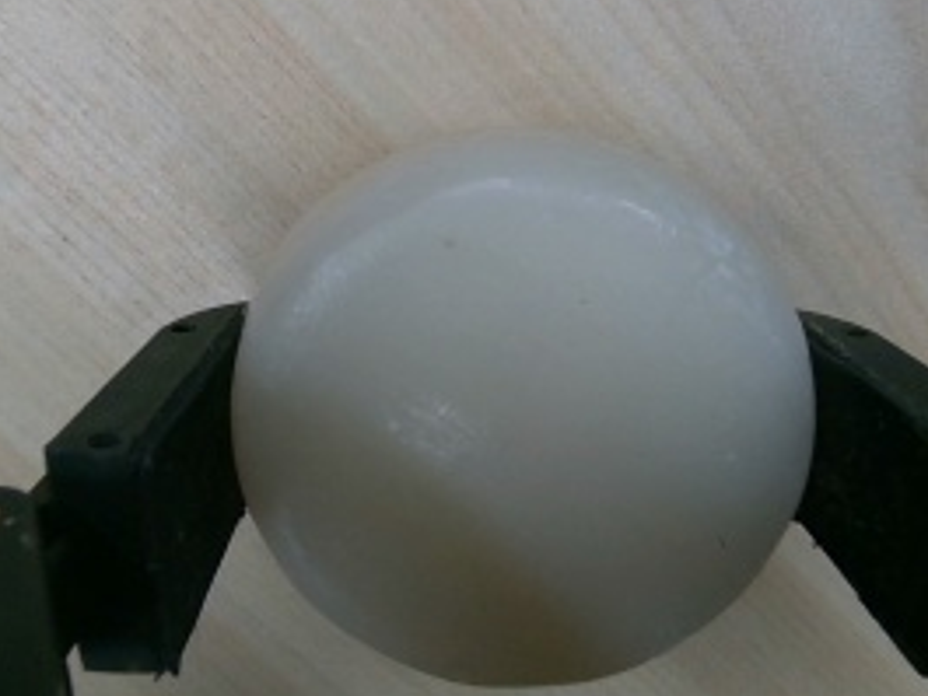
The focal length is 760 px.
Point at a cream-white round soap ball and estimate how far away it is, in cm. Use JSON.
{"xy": [523, 414], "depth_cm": 7.6}
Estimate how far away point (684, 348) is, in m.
0.076
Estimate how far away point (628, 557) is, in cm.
7.9
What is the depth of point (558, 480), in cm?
7.8
